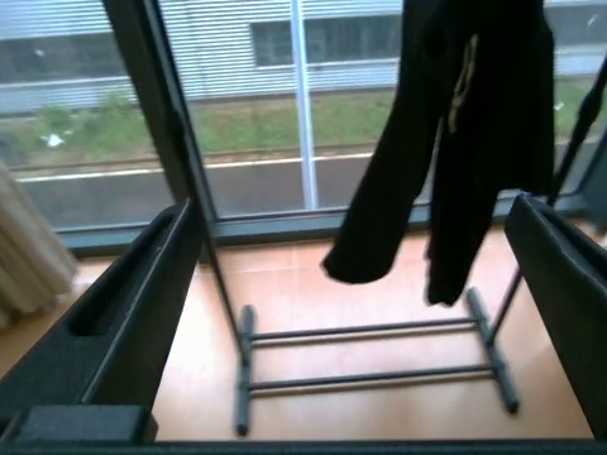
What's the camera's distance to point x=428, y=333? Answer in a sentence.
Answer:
The distance from the camera to point x=428, y=333 comes out to 4.1 feet.
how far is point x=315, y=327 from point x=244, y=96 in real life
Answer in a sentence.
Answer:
The Euclidean distance from point x=244, y=96 to point x=315, y=327 measures 2.5 feet.
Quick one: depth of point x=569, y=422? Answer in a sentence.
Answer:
Relative to the camera, point x=569, y=422 sits at a depth of 3.4 feet.
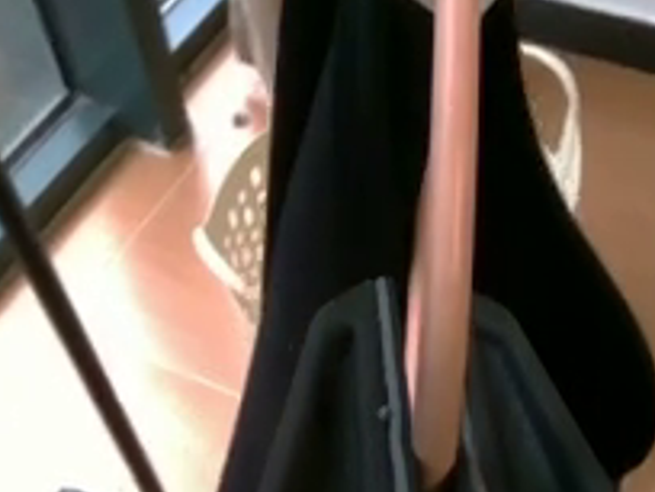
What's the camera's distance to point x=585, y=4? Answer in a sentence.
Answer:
The distance from the camera to point x=585, y=4 comes out to 5.4 feet.
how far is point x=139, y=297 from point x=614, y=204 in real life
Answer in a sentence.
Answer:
The Euclidean distance from point x=614, y=204 to point x=139, y=297 measures 2.2 feet.
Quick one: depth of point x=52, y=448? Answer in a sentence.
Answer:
Relative to the camera, point x=52, y=448 sits at a depth of 4.3 feet.
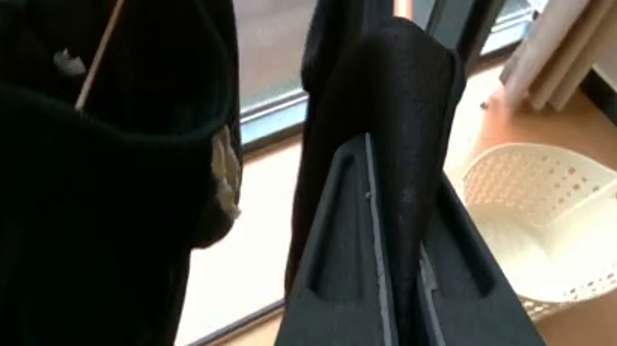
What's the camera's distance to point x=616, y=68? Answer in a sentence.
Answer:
The distance from the camera to point x=616, y=68 comes out to 4.5 feet.
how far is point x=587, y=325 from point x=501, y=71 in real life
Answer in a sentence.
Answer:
The Euclidean distance from point x=501, y=71 to point x=587, y=325 measures 2.7 feet.
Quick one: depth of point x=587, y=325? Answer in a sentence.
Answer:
Relative to the camera, point x=587, y=325 sits at a depth of 3.8 feet.
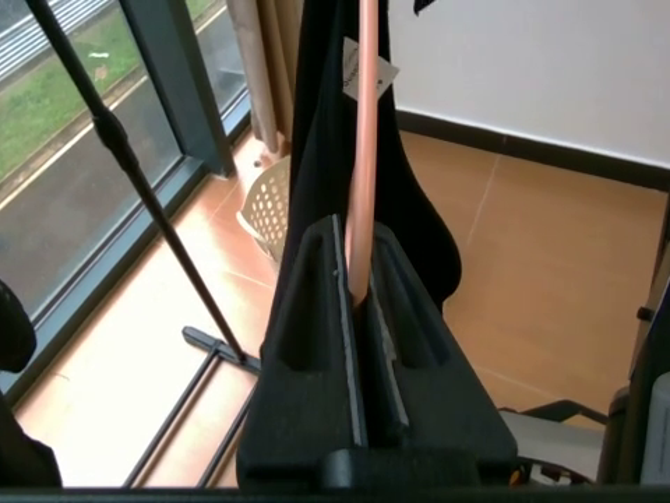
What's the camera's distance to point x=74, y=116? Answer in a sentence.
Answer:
The distance from the camera to point x=74, y=116 comes out to 3.9 feet.
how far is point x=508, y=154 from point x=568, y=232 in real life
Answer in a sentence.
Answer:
The Euclidean distance from point x=568, y=232 to point x=508, y=154 measures 1.2 feet.
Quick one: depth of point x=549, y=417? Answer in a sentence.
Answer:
Relative to the camera, point x=549, y=417 sits at a depth of 2.9 feet.
